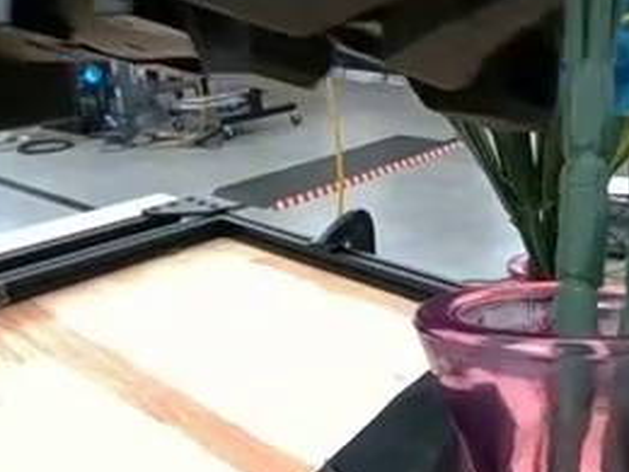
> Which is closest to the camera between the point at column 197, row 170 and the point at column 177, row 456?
point at column 177, row 456
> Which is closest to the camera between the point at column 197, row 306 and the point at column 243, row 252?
point at column 197, row 306
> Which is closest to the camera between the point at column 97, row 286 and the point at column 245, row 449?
point at column 245, row 449
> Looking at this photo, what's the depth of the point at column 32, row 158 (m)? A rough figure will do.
4.92
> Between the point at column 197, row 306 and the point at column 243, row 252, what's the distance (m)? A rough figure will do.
0.12
